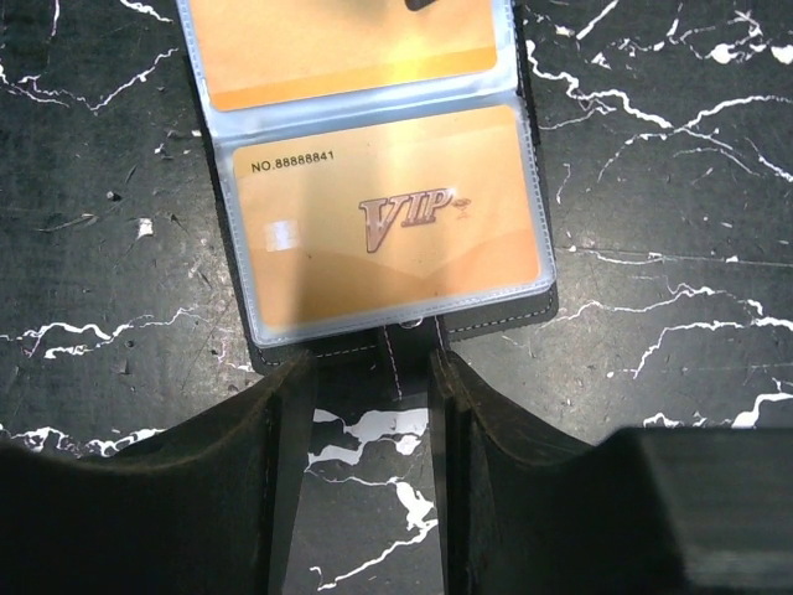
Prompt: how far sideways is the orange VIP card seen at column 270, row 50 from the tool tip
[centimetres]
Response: It's 2.7 centimetres to the left.

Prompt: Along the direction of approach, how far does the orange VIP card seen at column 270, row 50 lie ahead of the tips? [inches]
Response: Estimated 2.5 inches.

